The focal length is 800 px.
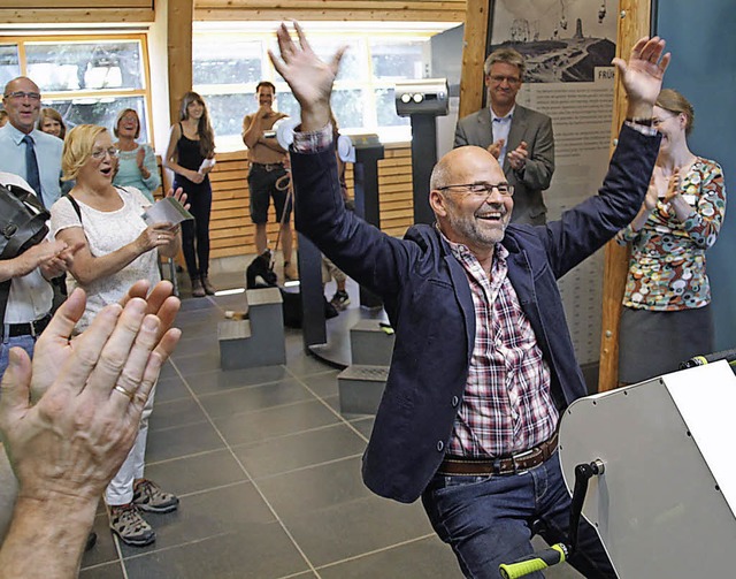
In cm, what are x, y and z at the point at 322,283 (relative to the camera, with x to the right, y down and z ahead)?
(-32, -4, 561)

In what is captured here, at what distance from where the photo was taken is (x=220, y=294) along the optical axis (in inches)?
303

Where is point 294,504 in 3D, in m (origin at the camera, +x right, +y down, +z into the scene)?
(-0.31, 0.91, 3.39)

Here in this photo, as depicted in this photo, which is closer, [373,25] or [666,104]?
[666,104]

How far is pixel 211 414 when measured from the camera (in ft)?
14.9

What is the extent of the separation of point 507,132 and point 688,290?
1338 millimetres

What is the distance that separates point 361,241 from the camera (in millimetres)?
2018

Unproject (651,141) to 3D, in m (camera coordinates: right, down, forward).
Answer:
(0.80, -0.42, 2.28)

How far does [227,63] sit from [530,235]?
7.50 meters

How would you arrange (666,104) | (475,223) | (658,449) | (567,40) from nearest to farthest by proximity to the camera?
(658,449) → (475,223) → (666,104) → (567,40)

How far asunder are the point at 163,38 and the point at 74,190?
534 centimetres

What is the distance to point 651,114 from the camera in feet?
7.50

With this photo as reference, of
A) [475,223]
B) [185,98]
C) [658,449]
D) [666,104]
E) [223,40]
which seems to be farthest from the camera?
[223,40]

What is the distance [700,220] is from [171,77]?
234 inches

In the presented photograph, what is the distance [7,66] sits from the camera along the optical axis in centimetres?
828

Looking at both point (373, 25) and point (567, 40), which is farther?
point (373, 25)

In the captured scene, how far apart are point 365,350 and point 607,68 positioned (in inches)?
82.2

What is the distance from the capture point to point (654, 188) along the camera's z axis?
2.97 metres

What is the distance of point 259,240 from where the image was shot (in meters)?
7.64

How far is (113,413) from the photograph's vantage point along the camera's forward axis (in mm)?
1058

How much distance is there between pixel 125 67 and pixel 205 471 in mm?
6245

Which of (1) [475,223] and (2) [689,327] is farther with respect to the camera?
(2) [689,327]

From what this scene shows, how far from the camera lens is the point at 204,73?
8992mm
